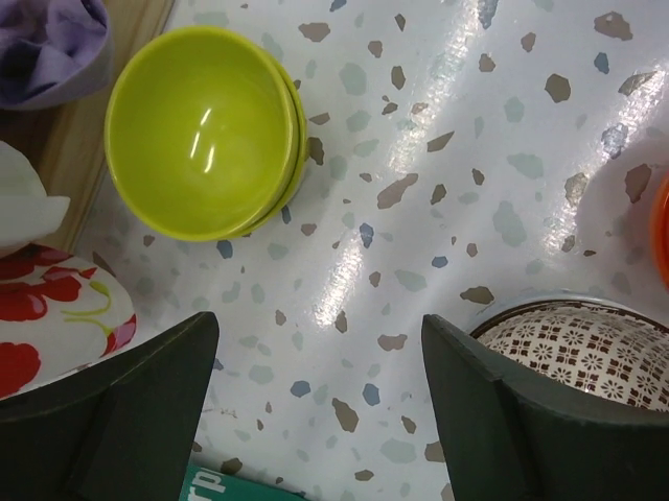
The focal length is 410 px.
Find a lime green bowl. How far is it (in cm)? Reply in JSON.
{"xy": [203, 127], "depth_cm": 24.9}
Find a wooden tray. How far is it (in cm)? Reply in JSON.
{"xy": [59, 138], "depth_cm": 26.1}
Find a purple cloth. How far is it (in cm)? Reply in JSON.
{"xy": [54, 41], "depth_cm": 23.2}
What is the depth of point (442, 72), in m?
0.241
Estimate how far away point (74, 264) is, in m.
0.248
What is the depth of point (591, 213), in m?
0.230
